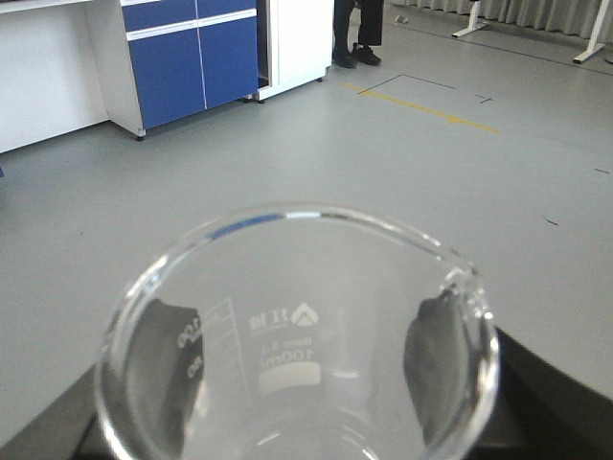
Of the point at (226, 431) and the point at (116, 44), the one farther from the camera is the point at (116, 44).
Of the point at (210, 83) and the point at (583, 205), the one with the larger depth is the point at (210, 83).
A string stretched from the point at (462, 84) to the point at (226, 431) would measure 3.48 m.
Along the camera's viewing axis, the point at (492, 197) is 2.09 m out.
Between the point at (462, 84) and the point at (252, 61), the one that comes first in depth is the point at (252, 61).
